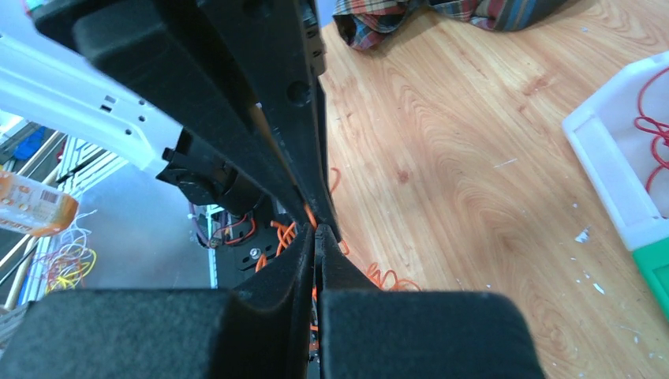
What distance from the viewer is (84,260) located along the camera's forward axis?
61.0 centimetres

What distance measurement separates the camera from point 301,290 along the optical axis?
0.082 meters

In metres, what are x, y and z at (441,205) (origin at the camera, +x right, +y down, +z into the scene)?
(0.114, 0.019, 0.350)

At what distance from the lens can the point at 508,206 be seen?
31.9cm

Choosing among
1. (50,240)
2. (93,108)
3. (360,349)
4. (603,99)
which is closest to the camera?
(360,349)

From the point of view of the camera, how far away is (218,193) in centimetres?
39.6

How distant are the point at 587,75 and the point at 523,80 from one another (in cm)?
5.6

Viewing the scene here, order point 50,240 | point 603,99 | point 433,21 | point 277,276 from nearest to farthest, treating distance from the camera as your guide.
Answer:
point 277,276 → point 603,99 → point 433,21 → point 50,240

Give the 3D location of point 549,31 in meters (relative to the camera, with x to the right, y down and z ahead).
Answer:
(0.246, -0.175, 0.378)

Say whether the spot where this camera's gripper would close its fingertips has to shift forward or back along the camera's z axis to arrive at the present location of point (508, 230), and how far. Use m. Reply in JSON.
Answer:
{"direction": "forward", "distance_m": 0.161}

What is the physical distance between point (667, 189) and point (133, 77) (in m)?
0.364

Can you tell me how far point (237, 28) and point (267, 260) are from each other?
36.0 cm

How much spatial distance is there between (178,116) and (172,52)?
0.023 metres

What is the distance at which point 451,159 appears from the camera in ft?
1.200

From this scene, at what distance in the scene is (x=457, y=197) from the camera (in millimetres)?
345

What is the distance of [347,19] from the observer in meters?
0.469

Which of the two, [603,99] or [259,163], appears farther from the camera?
[603,99]

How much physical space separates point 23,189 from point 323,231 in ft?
2.389

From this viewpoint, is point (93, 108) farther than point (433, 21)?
No

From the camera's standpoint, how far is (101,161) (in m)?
0.756

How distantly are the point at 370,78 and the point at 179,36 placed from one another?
1.376 feet

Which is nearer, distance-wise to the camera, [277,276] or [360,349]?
[360,349]

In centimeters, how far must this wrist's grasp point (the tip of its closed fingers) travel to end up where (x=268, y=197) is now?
31.3

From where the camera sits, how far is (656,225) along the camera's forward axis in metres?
0.224

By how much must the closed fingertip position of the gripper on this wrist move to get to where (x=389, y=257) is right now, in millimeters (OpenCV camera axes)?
(66, 52, 202)

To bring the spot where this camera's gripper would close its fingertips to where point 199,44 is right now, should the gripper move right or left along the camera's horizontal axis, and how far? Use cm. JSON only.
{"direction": "left", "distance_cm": 3.1}

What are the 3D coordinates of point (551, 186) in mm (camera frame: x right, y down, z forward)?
(202, -1, 308)
